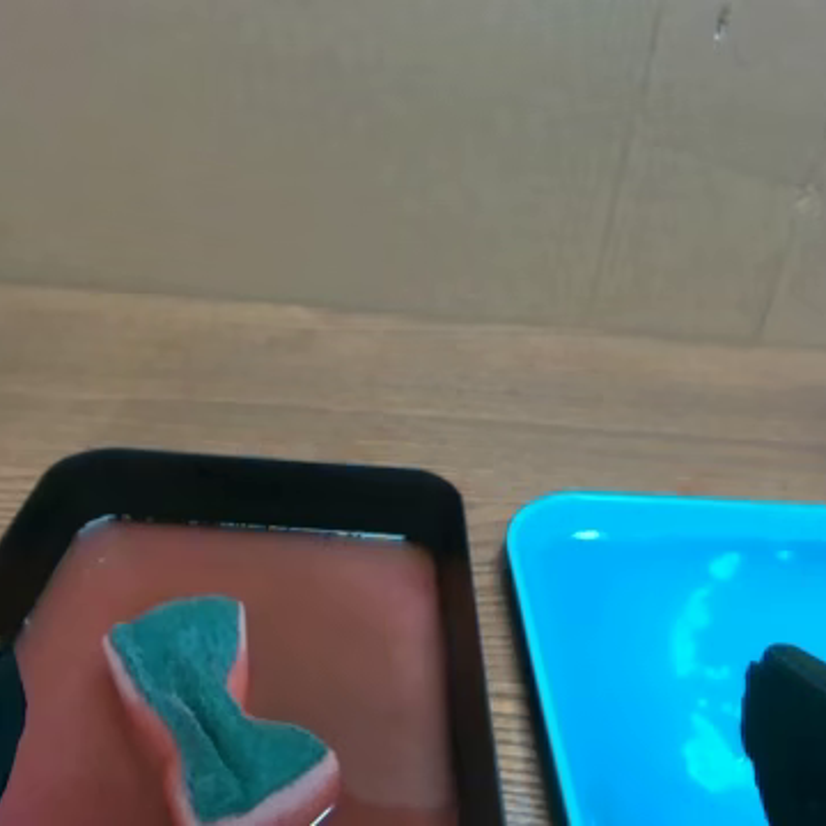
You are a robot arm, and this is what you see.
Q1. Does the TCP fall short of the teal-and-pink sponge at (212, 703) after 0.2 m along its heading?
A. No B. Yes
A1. A

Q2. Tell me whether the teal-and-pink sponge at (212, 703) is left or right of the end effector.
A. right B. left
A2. B

